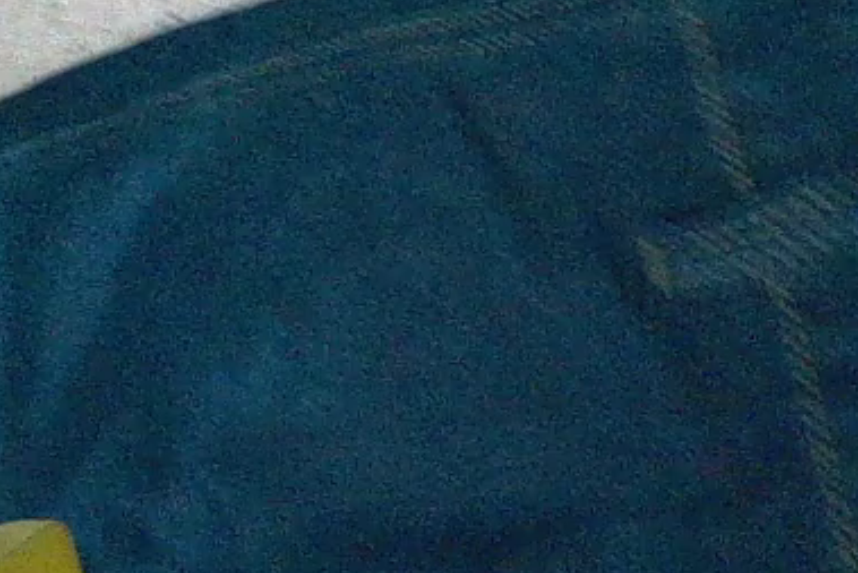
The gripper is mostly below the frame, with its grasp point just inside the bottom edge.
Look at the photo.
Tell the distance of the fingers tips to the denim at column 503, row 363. About 12.2 centimetres.
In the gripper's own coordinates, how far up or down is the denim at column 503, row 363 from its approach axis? Down by 5.1 centimetres.
